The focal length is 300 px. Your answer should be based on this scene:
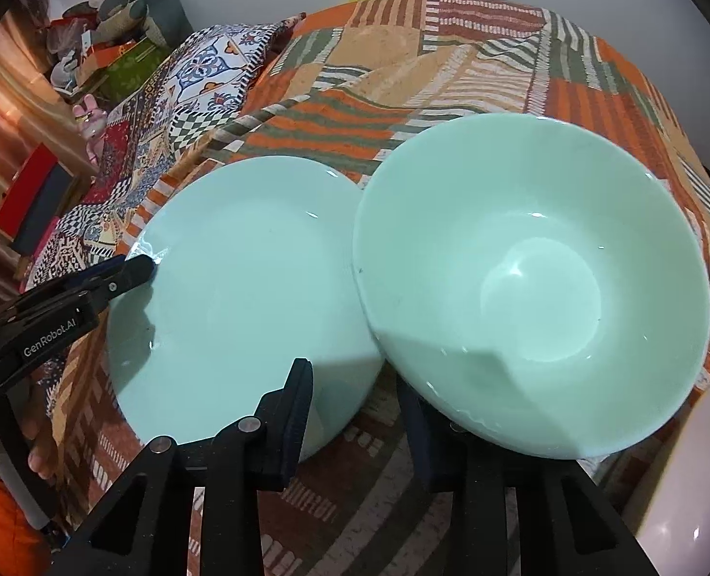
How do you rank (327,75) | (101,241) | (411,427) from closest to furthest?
(411,427), (327,75), (101,241)

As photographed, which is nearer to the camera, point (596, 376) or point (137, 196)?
point (596, 376)

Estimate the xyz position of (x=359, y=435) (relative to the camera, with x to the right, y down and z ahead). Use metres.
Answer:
(0.002, 0.058, 0.108)

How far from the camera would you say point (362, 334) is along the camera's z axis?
0.12 meters

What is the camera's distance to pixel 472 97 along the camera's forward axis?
0.20 m

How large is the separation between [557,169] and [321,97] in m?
0.20

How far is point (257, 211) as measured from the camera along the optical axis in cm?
16.7

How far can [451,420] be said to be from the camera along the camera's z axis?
7.4 cm

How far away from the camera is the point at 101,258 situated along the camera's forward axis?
1.091 ft

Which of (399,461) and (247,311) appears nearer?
(399,461)

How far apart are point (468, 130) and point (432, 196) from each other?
0.04m

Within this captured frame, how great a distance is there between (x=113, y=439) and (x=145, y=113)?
1.914 ft

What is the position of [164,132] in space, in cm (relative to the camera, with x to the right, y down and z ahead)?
(-30.4, -25.3, 36.2)

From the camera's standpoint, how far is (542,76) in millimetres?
223

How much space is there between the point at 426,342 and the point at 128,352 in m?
0.17

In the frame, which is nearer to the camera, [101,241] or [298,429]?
[298,429]

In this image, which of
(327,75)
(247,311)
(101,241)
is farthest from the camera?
(101,241)

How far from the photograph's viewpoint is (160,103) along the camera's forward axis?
0.37 m

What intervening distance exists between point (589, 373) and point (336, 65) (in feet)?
1.32

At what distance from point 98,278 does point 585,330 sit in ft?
0.78

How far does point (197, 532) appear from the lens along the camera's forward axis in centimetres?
9.9

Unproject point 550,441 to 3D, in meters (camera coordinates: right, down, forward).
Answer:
(0.049, 0.038, 0.056)

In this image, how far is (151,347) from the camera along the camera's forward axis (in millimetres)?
148
